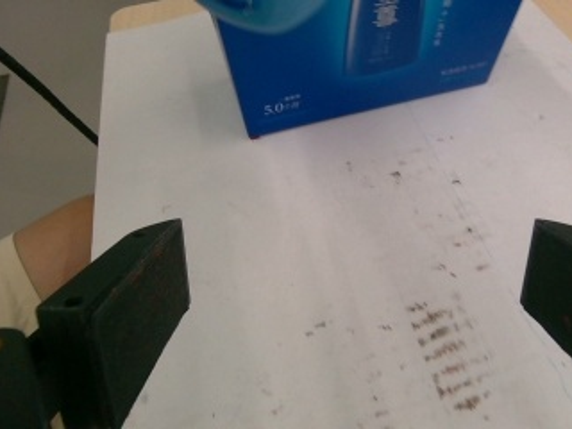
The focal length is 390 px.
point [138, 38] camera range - 48 centimeters
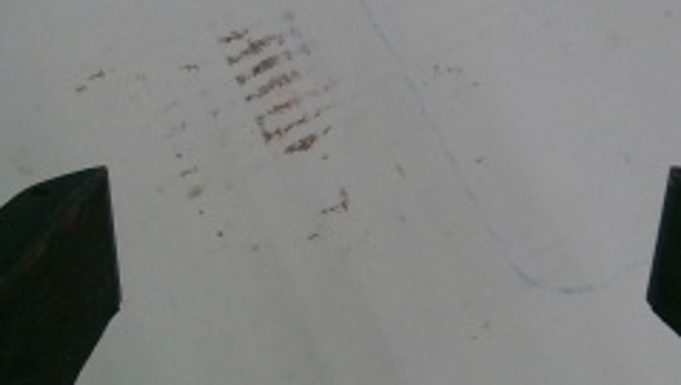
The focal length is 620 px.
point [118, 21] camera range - 30 centimeters
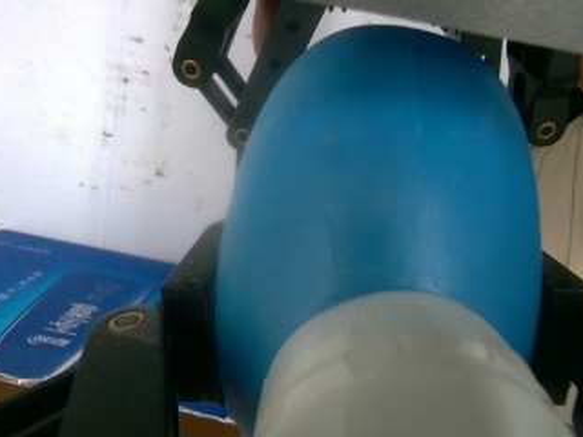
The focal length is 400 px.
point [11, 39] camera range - 32 centimeters
